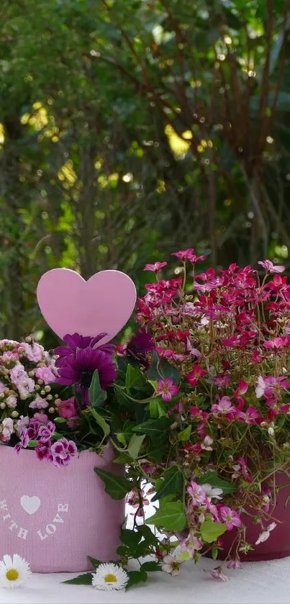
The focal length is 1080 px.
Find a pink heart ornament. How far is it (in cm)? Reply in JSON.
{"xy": [86, 302], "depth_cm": 92.4}
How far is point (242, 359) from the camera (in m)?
0.858
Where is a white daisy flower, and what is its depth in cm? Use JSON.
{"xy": [109, 577], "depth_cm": 83.3}
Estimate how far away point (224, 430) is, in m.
0.832
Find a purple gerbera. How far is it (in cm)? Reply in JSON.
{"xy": [86, 369], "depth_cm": 86.8}
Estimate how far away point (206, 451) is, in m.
0.837
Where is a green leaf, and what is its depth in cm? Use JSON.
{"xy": [170, 517], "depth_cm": 80.7}
